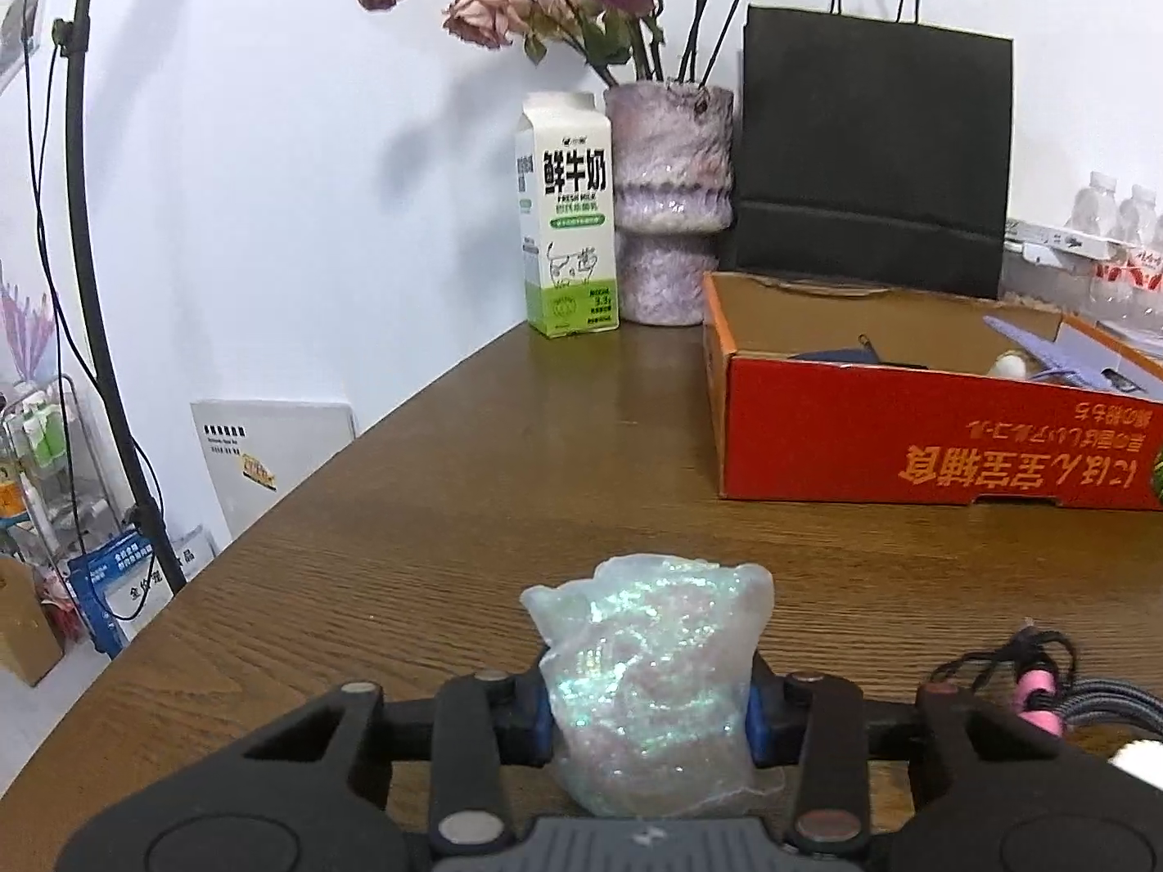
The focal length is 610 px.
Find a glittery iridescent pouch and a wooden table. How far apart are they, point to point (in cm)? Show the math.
Glittery iridescent pouch: pixel (651, 675), depth ≈ 10.7 cm
Wooden table: pixel (492, 462), depth ≈ 33.0 cm
Gap in the image plane ≈ 10.2 cm
Depth gap = 33.0 - 10.7 = 22.3 cm
Total distance = √(gap in the image plane² + depth gap²) = √(10.2² + 22.3²) = 24.5 cm
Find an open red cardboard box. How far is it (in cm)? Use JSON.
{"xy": [966, 438], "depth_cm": 26.5}
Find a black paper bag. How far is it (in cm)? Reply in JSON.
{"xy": [876, 151], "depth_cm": 45.8}
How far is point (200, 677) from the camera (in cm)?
17.9
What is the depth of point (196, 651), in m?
0.191
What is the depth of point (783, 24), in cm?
41.9
